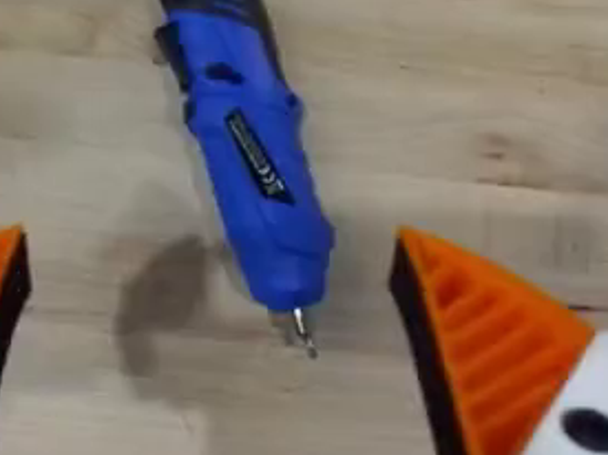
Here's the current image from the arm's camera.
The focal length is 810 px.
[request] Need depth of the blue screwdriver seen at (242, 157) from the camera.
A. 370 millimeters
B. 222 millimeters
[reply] A
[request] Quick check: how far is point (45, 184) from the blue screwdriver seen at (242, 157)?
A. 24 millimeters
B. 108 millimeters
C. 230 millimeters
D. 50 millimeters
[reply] B
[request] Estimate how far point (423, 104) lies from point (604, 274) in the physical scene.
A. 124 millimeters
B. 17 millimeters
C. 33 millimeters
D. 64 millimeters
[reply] A
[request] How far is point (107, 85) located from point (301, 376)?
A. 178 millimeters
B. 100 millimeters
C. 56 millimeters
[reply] A
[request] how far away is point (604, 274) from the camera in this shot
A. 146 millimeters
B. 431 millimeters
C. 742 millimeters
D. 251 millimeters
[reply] B
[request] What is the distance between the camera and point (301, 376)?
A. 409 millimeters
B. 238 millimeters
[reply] A
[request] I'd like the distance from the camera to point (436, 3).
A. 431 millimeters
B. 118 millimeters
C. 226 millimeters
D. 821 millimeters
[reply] A
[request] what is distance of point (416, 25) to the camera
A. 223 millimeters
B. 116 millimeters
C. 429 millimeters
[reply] C
